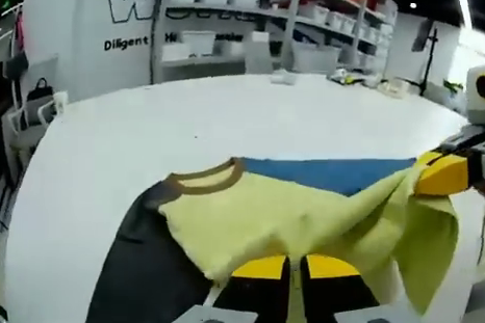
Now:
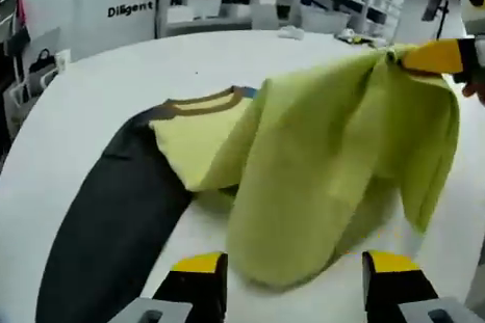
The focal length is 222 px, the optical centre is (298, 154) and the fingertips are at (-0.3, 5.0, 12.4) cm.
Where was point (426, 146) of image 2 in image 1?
[428, 249]
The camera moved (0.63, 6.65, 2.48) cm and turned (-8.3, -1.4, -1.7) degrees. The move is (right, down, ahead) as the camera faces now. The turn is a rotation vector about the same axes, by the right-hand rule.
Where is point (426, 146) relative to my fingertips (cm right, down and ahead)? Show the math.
Match in image 1: (428, 249)
Lens distortion: too large to triangulate
Depth ≈ 16.0 cm
Right of the camera ≈ 10.4 cm
Down from the camera ≈ -0.6 cm
Offset = (right, down, depth) − fingertips = (10.4, -0.6, 16.0) − (-0.3, 5.0, 12.4) = (10.7, -5.6, 3.6) cm
Would the fingertips close on that exact spot? no
